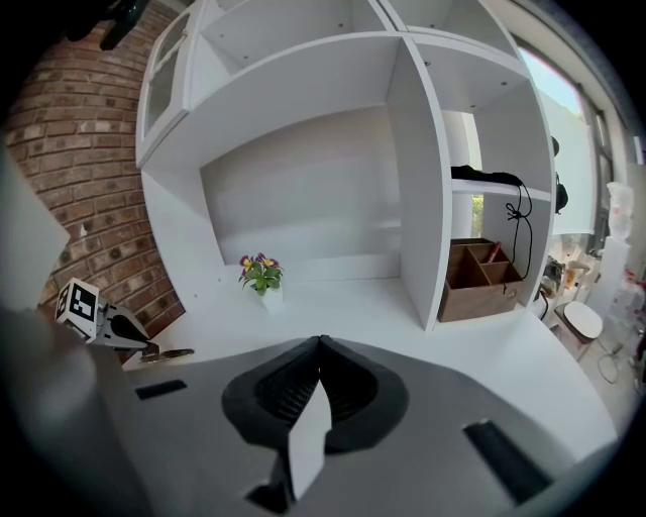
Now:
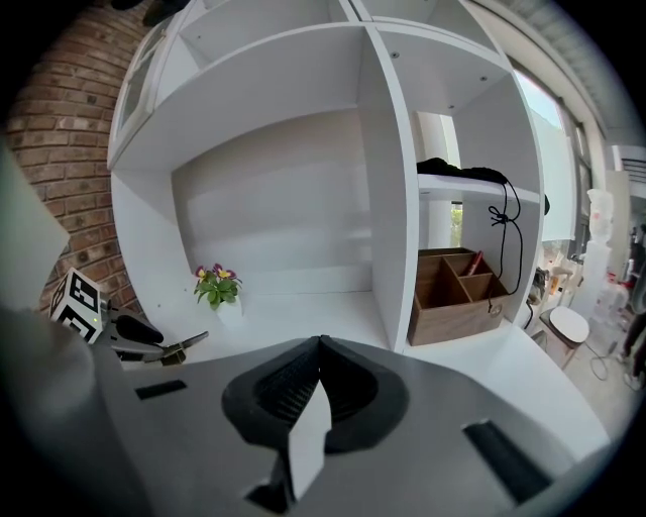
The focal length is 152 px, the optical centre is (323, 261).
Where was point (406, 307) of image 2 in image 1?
[438, 290]
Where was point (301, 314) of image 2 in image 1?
[338, 298]
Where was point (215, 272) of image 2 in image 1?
[259, 261]
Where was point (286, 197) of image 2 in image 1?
[317, 190]
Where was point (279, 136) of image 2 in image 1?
[308, 132]
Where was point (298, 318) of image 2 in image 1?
[336, 301]
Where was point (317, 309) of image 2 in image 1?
[352, 293]
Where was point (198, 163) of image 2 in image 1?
[227, 158]
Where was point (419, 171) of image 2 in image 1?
[453, 175]
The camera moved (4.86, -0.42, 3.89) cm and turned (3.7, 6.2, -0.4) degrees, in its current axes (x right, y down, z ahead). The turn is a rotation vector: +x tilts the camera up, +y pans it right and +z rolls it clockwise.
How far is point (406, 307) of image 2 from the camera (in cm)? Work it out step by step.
Match in image 1: (438, 290)
Lens distortion: too large to triangulate
Depth by eye ≈ 17.6 cm
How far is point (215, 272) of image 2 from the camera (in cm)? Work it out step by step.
Match in image 1: (259, 261)
Lens distortion: too large to triangulate
Depth by eye ≈ 29.9 cm
